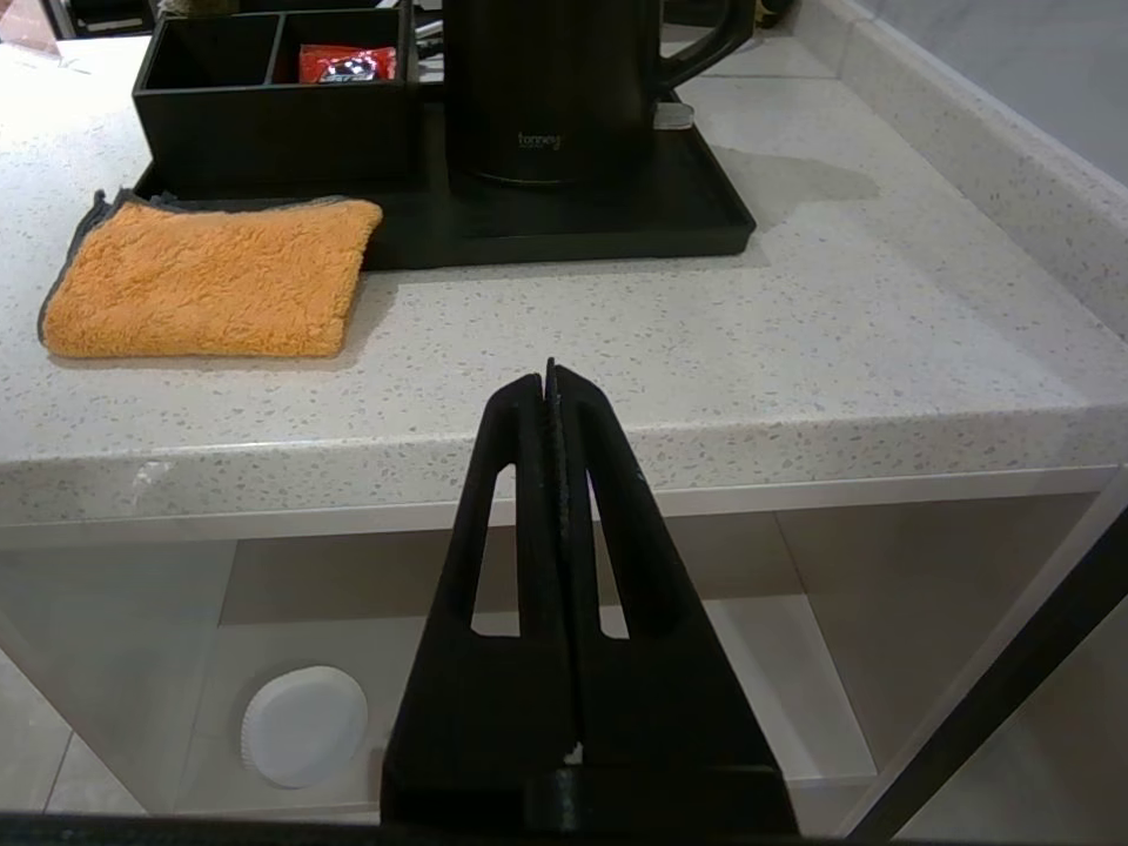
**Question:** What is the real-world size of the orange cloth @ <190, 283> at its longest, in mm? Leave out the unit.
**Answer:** 147

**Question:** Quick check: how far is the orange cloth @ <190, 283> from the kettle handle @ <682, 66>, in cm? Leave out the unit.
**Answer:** 32.0

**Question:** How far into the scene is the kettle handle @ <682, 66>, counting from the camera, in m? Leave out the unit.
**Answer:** 0.461

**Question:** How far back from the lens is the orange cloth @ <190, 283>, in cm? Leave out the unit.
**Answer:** 37.2

